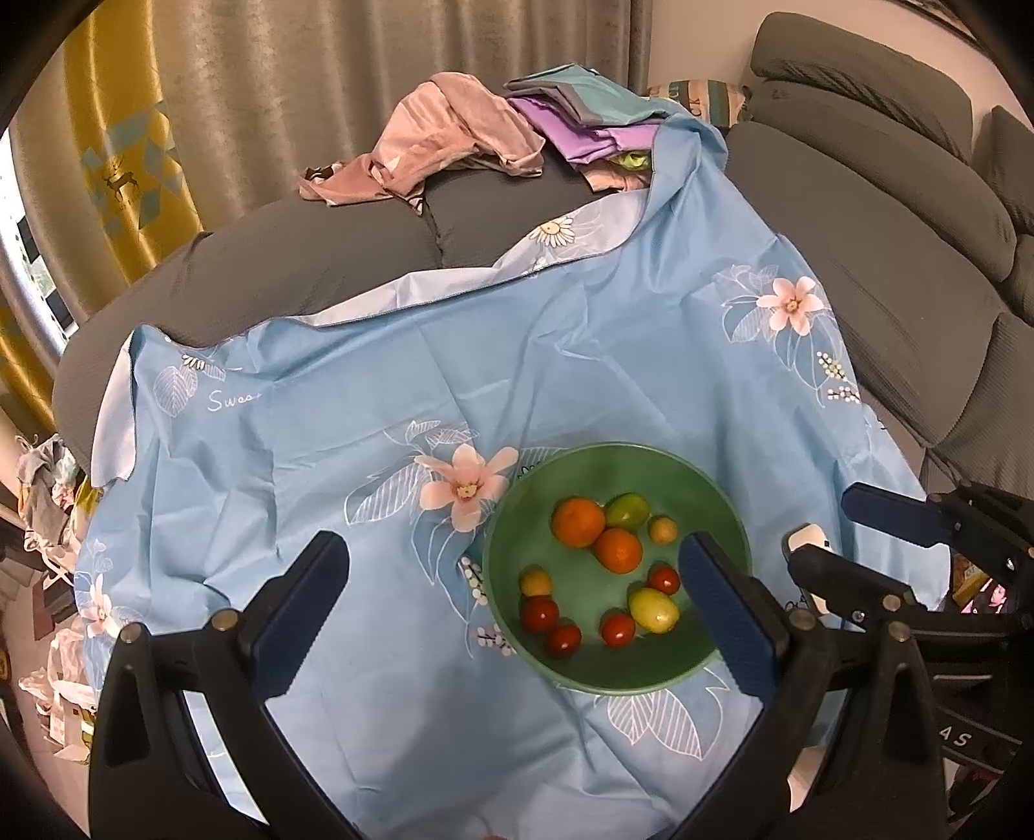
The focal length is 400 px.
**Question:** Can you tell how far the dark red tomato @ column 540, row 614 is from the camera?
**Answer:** about 290 mm

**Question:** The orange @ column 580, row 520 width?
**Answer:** about 45 mm

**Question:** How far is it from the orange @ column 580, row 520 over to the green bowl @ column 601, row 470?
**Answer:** about 48 mm

